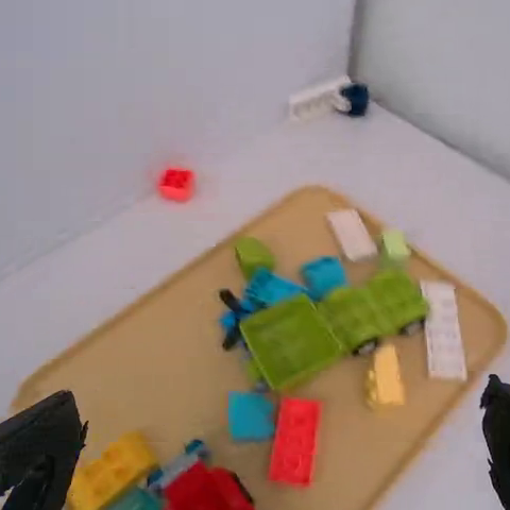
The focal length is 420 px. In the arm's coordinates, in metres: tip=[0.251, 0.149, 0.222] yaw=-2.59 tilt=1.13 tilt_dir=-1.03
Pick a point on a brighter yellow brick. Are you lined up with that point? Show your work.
Brighter yellow brick: pixel (114, 471)
Spot straight below the gripper: below the image
Error right in the image ≈ -0.120 m
Error up in the image ≈ 0.035 m
Image right, in the arm's axes = (cos(yaw), sin(yaw)) = (cos(-2.59), sin(-2.59)) = (-0.852, -0.524)
Image up, in the arm's axes = (-sin(yaw), cos(yaw)) = (0.524, -0.852)
Move = error right · image right + error up · image up = -0.120 · (-0.852, -0.524) + 0.035 · (0.524, -0.852) = (0.121, 0.033) m
New position = tip + move = (0.251, 0.149) + (0.121, 0.033) = (0.372, 0.182) m
Length of the move = √(0.121² + 0.033²) = 0.125 m
Lined up (within 0.02 m)? 0.125 ≥ 0.02, so no
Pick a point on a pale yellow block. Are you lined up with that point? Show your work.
Pale yellow block: pixel (387, 377)
Spot straight below the gripper: below the image
Error right in the image ≈ 0.088 m
Error up in the image ≈ 0.100 m
Image right, in the arm's axes = (cos(yaw), sin(yaw)) = (cos(-2.59), sin(-2.59)) = (-0.852, -0.524)
Image up, in the arm's axes = (-sin(yaw), cos(yaw)) = (0.524, -0.852)
Move = error right · image right + error up · image up = 0.088 · (-0.852, -0.524) + 0.100 · (0.524, -0.852) = (-0.023, -0.131) m
New position = tip + move = (0.251, 0.149) + (-0.023, -0.131) = (0.228, 0.018) m
Length of the move = √((-0.023)² + (-0.131)²) = 0.133 m
Lined up (within 0.02 m)? 0.133 ≥ 0.02, so no
